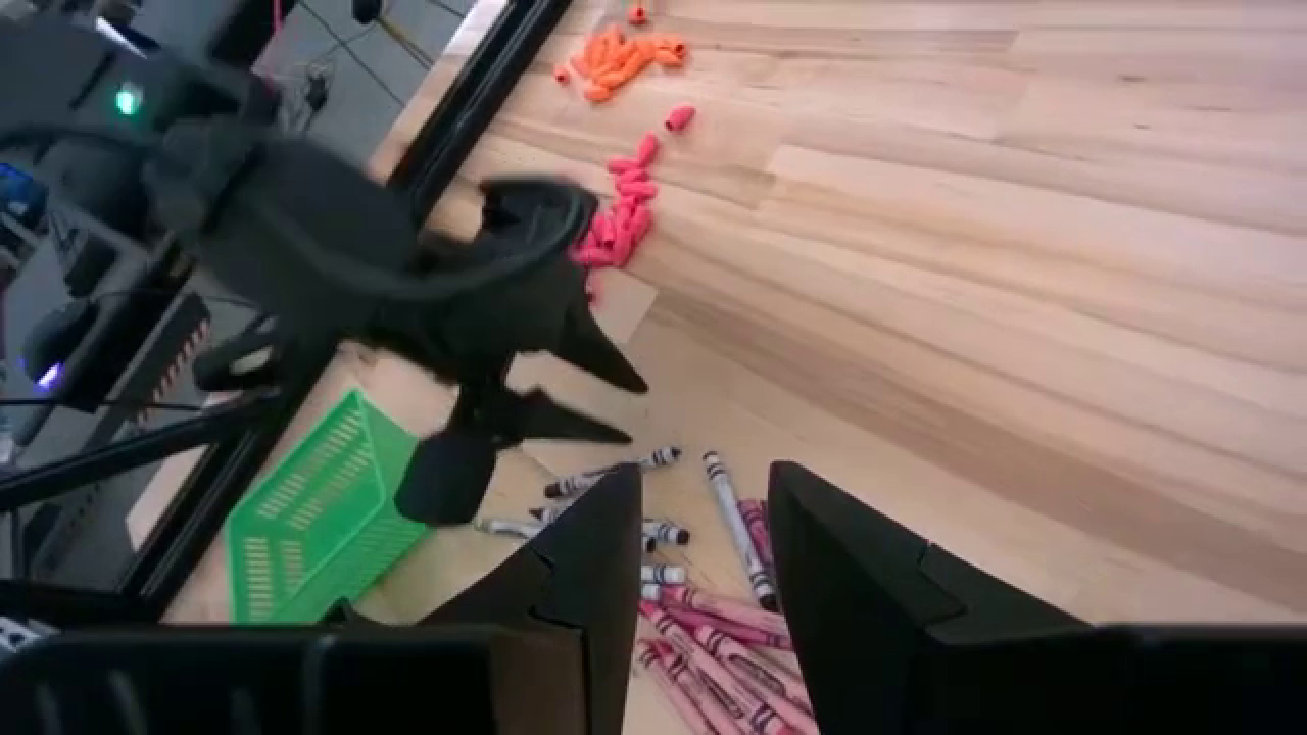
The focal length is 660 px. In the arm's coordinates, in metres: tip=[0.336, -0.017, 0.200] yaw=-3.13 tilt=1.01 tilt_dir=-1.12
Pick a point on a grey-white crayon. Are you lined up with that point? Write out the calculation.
Grey-white crayon: pixel (719, 478)
Where the gripper would land, going straight down: (969, 636)
Gap right in the picture ~ -0.103 m
Gap up in the picture ~ 0.084 m
Picture right, in the arm's axes = (cos(yaw), sin(yaw)) = (cos(-3.13), sin(-3.13)) = (-1.000, -0.012)
Picture up, in the arm's axes = (-sin(yaw), cos(yaw)) = (0.012, -1.000)
Move = gap right * picture right + gap up * picture up = -0.103 * (-1.000, -0.012) + 0.084 * (0.012, -1.000) = (0.104, -0.083) m
New position = tip + move = (0.336, -0.017) + (0.104, -0.083) = (0.440, -0.100) m
Distance to move = sqrt(0.104**2 + (-0.083)**2) = 0.133 m
Lined up (within 0.02 m)? 0.133 >= 0.02, so no
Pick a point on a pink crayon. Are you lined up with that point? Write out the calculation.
Pink crayon: pixel (738, 611)
Where the gripper would land, going straight down: (969, 636)
Gap right in the picture ~ -0.093 m
Gap up in the picture ~ 0.016 m
Picture right, in the arm's axes = (cos(yaw), sin(yaw)) = (cos(-3.13), sin(-3.13)) = (-1.000, -0.012)
Picture up, in the arm's axes = (-sin(yaw), cos(yaw)) = (0.012, -1.000)
Move = gap right * picture right + gap up * picture up = -0.093 * (-1.000, -0.012) + 0.016 * (0.012, -1.000) = (0.093, -0.015) m
New position = tip + move = (0.336, -0.017) + (0.093, -0.015) = (0.429, -0.032) m
Distance to move = sqrt(0.093**2 + (-0.015)**2) = 0.094 m
Lined up (within 0.02 m)? 0.094 >= 0.02, so no
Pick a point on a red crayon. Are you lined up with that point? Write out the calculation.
Red crayon: pixel (691, 619)
Where the gripper would land, going straight down: (969, 636)
Gap right in the picture ~ -0.120 m
Gap up in the picture ~ 0.015 m
Picture right, in the arm's axes = (cos(yaw), sin(yaw)) = (cos(-3.13), sin(-3.13)) = (-1.000, -0.012)
Picture up, in the arm's axes = (-sin(yaw), cos(yaw)) = (0.012, -1.000)
Move = gap right * picture right + gap up * picture up = -0.120 * (-1.000, -0.012) + 0.015 * (0.012, -1.000) = (0.120, -0.014) m
New position = tip + move = (0.336, -0.017) + (0.120, -0.014) = (0.456, -0.031) m
Distance to move = sqrt(0.120**2 + (-0.014)**2) = 0.121 m
Lined up (within 0.02 m)? 0.121 >= 0.02, so no
